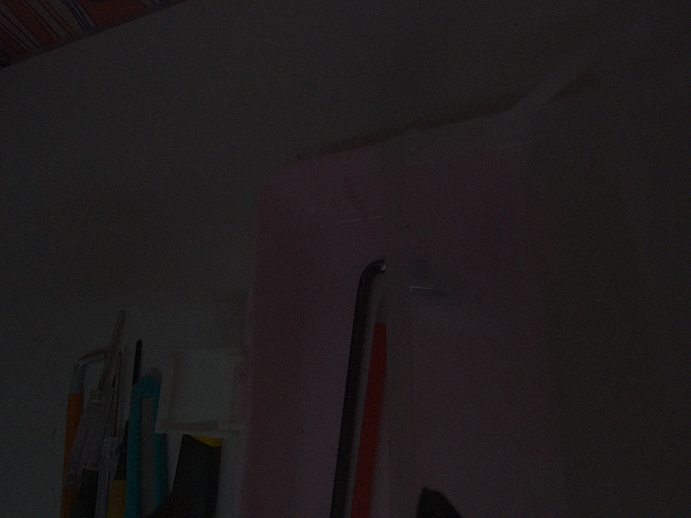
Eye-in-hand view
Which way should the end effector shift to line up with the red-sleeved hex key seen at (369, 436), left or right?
right

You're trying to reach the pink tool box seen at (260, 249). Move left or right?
left

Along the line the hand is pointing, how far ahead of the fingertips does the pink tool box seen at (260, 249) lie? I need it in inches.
roughly 7.0 inches

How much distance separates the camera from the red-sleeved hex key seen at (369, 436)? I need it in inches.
roughly 10.2 inches

